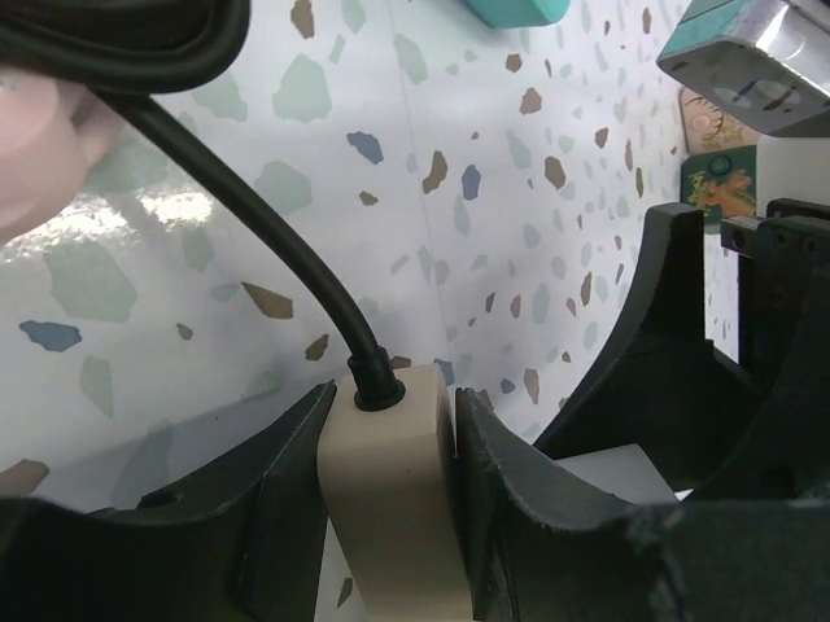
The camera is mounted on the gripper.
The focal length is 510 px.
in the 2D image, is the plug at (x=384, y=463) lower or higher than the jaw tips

Lower

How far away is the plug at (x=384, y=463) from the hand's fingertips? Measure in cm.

Roughly 4 centimeters

